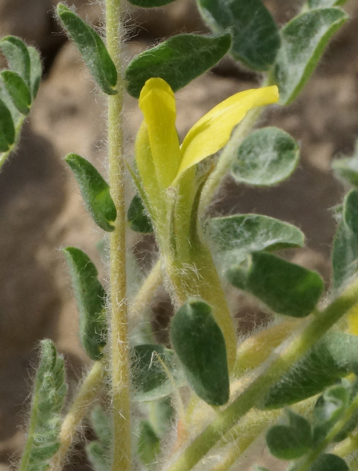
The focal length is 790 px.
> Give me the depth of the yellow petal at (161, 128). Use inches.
2.6
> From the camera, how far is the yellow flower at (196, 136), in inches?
2.6
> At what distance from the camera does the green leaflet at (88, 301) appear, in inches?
3.1
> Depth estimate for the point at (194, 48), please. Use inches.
2.9
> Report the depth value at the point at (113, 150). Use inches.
2.9
